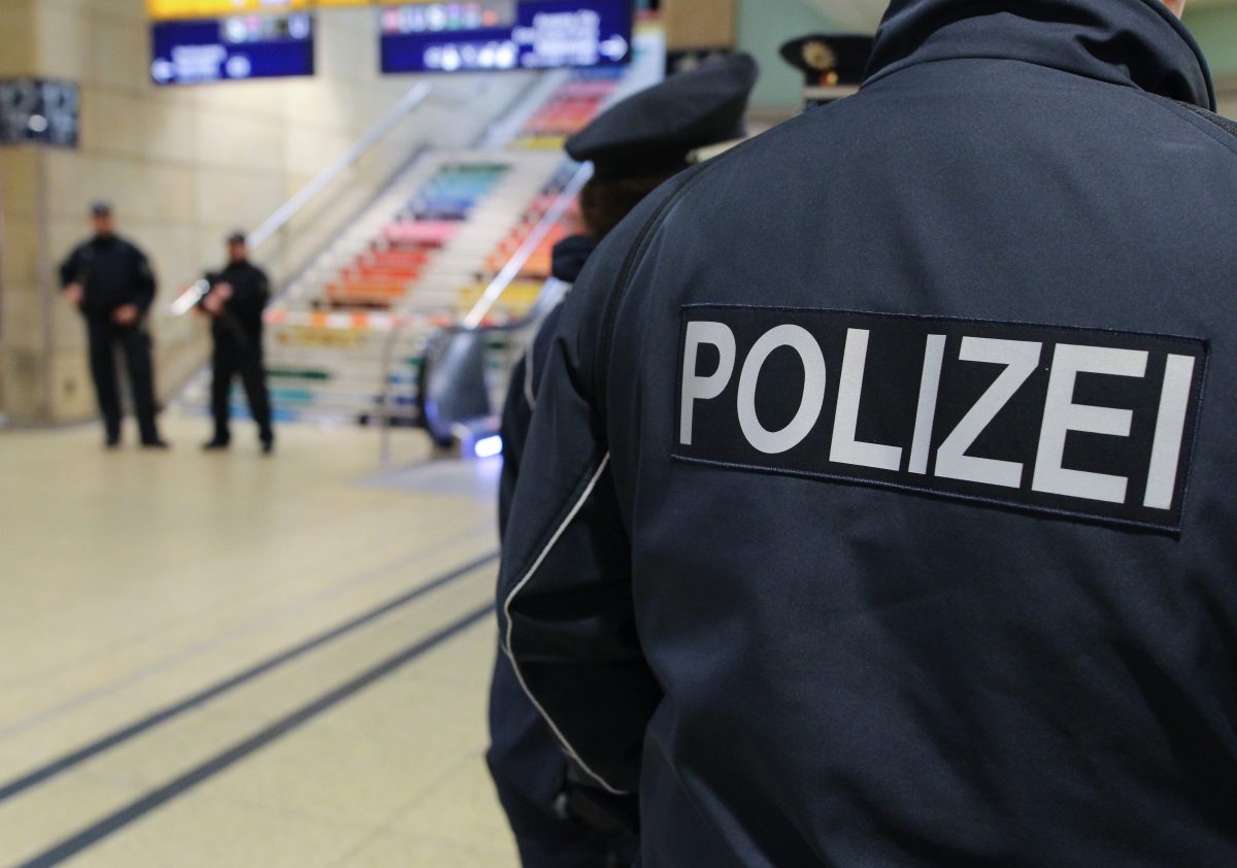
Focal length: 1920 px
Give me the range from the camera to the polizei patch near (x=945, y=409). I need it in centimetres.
Around 145.8 cm.
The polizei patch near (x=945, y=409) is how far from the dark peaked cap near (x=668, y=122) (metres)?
Around 0.872 m.
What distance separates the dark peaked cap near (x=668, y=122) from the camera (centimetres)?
Around 223.6 cm.
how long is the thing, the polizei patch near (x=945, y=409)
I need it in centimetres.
Around 38.9 cm.
